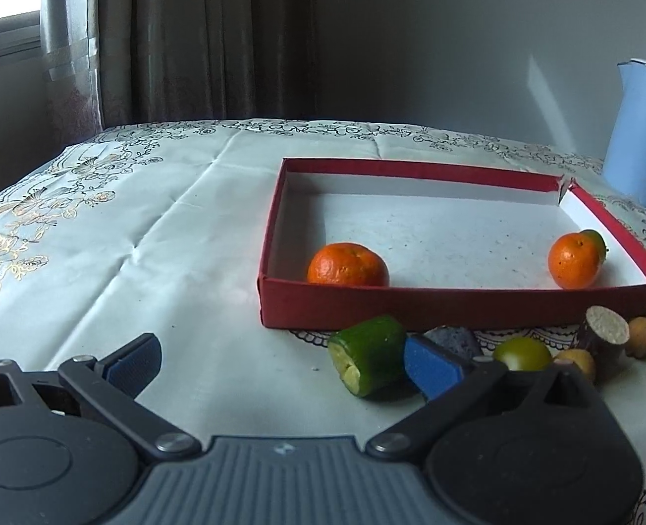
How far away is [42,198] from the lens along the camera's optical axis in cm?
32.3

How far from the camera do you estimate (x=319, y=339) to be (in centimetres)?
19.6

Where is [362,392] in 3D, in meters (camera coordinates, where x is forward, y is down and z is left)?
(0.157, 0.057, -0.018)

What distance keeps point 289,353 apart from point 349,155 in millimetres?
321

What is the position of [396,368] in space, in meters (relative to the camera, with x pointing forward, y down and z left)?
(0.158, 0.047, -0.033)

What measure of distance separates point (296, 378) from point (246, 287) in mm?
76

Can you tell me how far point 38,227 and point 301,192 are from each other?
25.9 cm

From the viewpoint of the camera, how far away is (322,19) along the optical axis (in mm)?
1098

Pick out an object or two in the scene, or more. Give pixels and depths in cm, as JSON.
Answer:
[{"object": "thick green cucumber chunk", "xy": [369, 362], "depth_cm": 15.4}, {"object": "yellow-green tomato", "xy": [522, 354], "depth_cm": 15.2}]

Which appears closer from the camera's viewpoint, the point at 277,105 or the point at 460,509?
the point at 460,509

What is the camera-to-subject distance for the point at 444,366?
11.1 centimetres

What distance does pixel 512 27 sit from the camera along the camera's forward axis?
835 millimetres

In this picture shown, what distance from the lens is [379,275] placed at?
195mm

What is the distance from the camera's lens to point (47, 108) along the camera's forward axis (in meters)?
0.58

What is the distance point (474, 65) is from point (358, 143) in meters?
0.77

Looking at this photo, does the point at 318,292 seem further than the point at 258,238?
No

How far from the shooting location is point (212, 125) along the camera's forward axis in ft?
1.88

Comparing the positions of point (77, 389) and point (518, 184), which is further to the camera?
point (518, 184)
